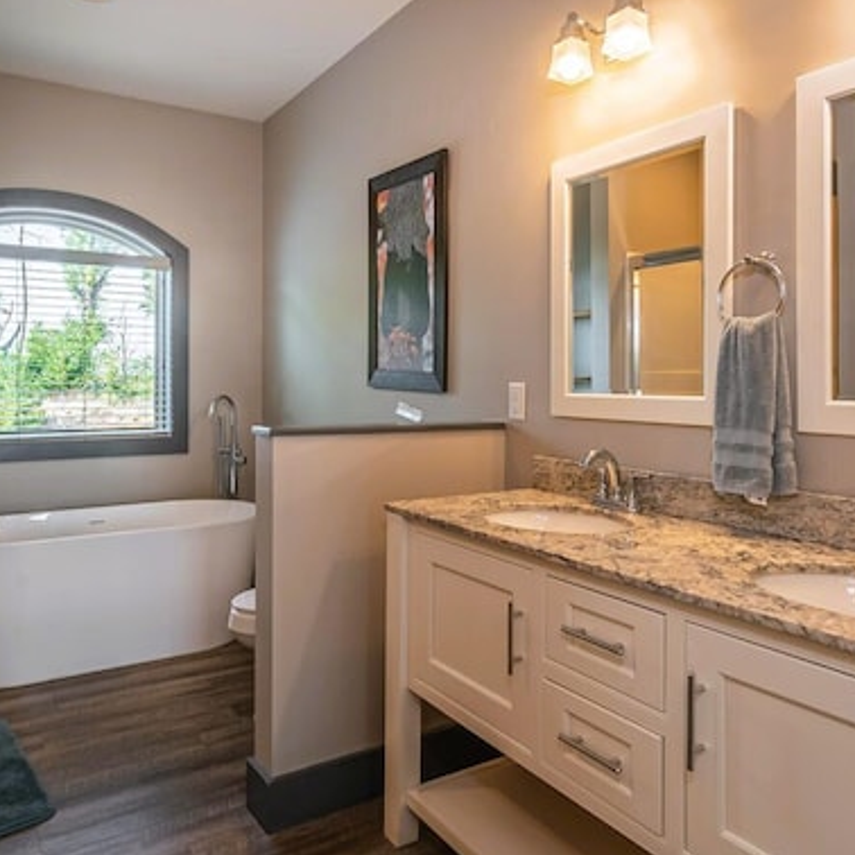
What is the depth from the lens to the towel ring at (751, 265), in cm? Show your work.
Edges: (717, 288), (787, 288)
Physical span across the line of sight: about 16.0 cm
Apparent span = 787 - 717 = 70 px
Focal length: about 770 px
Distance = focal length * physical span / apparent span = 770 * 16.0 / 70 = 176.0 cm
